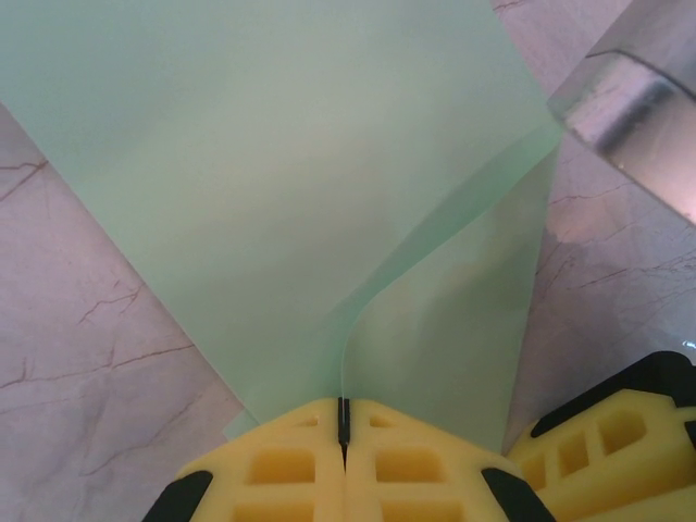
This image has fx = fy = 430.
- Camera distance of point 61,293? Roughly is fine.
- 8 cm.
- How far is point 472,432 to point 525,30? Roughly is fine.
- 10 cm.
- Give the range difference of point 560,33 relative to point 141,110. Roughly is fine.
- 3 cm.
- Give me the depth of point 472,432. Roughly is fine.
- 11 cm.
- What is the Euclidean distance between point 560,33 and point 273,88? Roughly is fine.
- 8 cm.
- Compute the depth of point 516,39 in camera coordinates. Roughly is fine.
- 11 cm.
